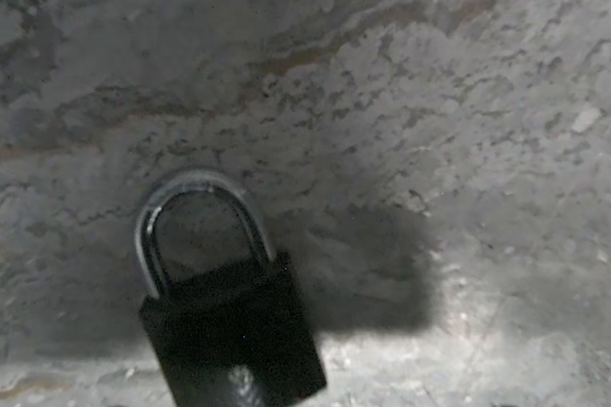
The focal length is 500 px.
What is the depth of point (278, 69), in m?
0.100
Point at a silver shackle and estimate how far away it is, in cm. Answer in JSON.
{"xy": [194, 178], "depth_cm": 10.4}
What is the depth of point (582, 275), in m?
0.114
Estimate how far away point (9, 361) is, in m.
0.111
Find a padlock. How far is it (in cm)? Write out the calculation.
Pixel: (229, 328)
Edges: (141, 320), (292, 271)
Apparent span = √((292 − 141)² + (320 − 271)²) = 159 px
Actual span ≈ 3.1 cm
Depth = focal length × actual span / apparent span = 500 × 3.1 / 159 = 9.7 cm
